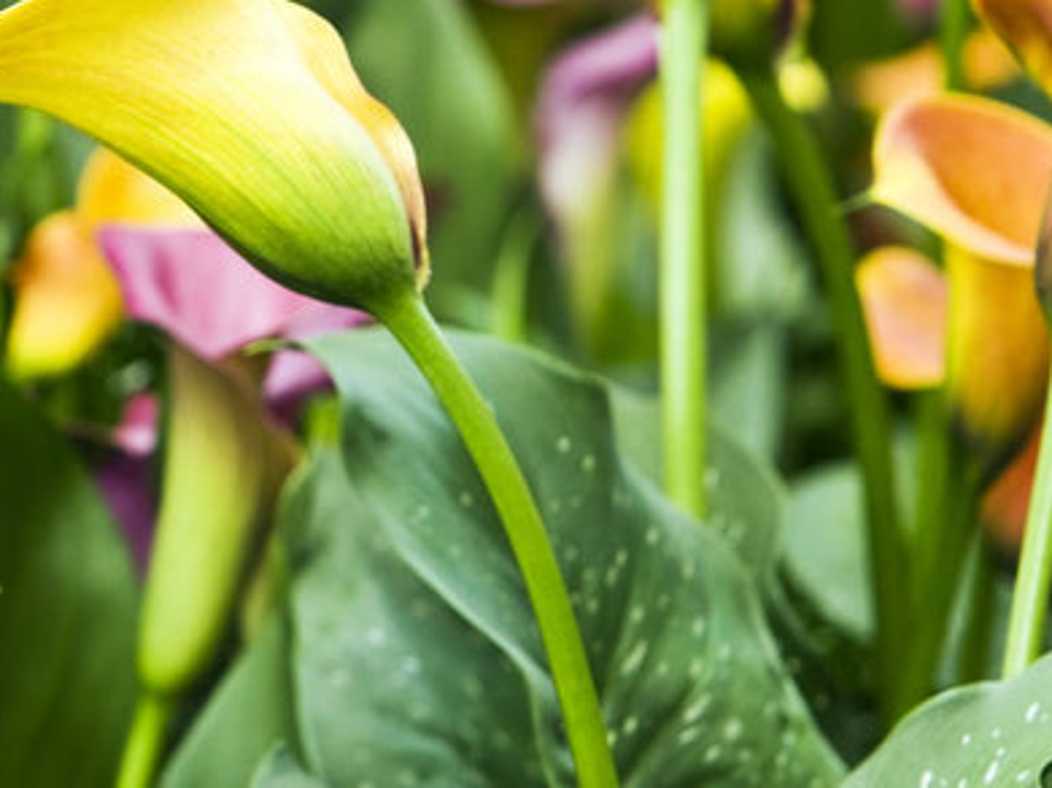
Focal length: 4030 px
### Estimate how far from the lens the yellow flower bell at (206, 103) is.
612 mm

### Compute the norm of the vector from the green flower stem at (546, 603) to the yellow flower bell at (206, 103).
97 mm

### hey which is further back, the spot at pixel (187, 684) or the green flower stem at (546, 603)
The spot at pixel (187, 684)

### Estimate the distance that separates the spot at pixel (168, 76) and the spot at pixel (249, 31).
14 mm

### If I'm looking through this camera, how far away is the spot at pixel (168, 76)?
609 mm

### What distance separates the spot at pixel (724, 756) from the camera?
728 mm

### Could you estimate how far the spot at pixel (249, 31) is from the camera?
608 mm

